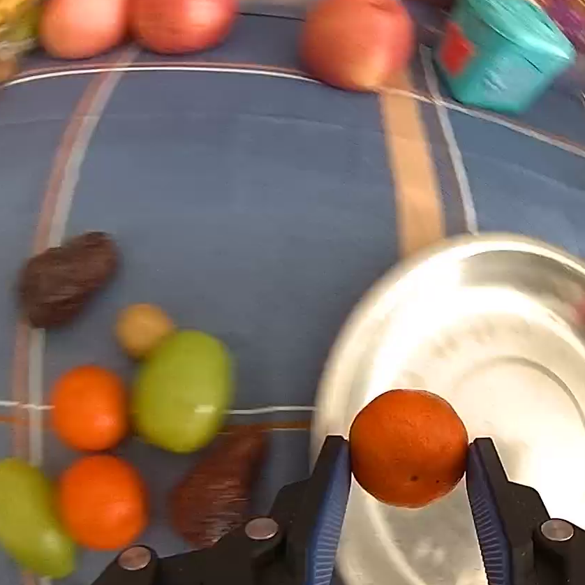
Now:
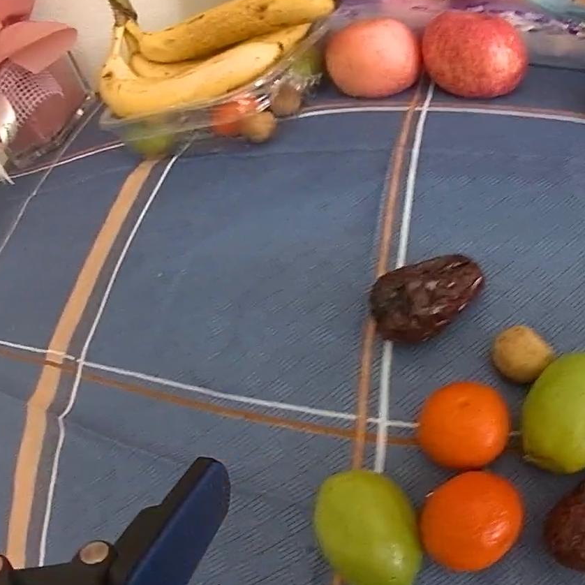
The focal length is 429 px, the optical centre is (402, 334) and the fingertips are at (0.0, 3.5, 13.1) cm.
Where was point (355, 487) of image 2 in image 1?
[5, 475]
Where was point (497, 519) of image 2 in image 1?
[115, 501]
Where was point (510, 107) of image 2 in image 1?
[204, 63]
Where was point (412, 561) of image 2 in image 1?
[66, 542]
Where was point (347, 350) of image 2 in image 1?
[6, 337]
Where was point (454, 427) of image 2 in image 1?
[73, 412]
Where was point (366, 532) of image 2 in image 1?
[20, 517]
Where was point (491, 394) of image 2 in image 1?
[107, 377]
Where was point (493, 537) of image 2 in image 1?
[115, 520]
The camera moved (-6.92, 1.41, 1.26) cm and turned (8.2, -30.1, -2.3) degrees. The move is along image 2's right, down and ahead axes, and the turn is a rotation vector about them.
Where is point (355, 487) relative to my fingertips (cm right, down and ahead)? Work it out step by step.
Same point in image 1: (5, 475)
Lens distortion: too large to triangulate
Estimated depth ≈ 14.8 cm
Right of the camera ≈ -1.7 cm
Down from the camera ≈ 5.5 cm
Offset = (right, down, depth) − fingertips = (-1.7, 5.5, 14.8) − (0.0, 3.5, 13.1) = (-1.7, 2.0, 1.7) cm
Would closing now pinch that exact spot? no
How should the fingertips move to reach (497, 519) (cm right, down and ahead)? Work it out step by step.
Same point in image 1: (115, 501)
Lens distortion: too large to triangulate
Estimated depth ≈ 13.9 cm
Right of the camera ≈ 3.3 cm
Down from the camera ≈ 6.5 cm
Offset = (right, down, depth) − fingertips = (3.3, 6.5, 13.9) − (0.0, 3.5, 13.1) = (3.3, 3.0, 0.8) cm
Would closing now pinch that exact spot? no
